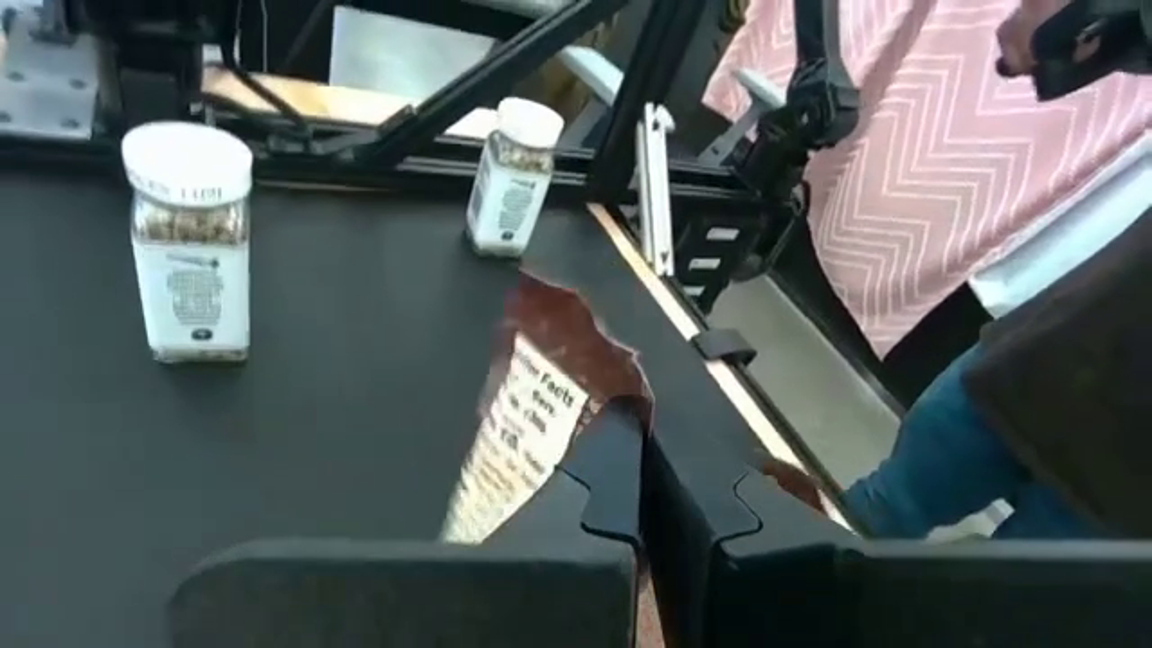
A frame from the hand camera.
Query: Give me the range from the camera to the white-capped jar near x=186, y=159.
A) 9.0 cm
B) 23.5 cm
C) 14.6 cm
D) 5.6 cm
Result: B)
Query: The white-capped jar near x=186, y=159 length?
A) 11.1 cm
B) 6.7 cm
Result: A)
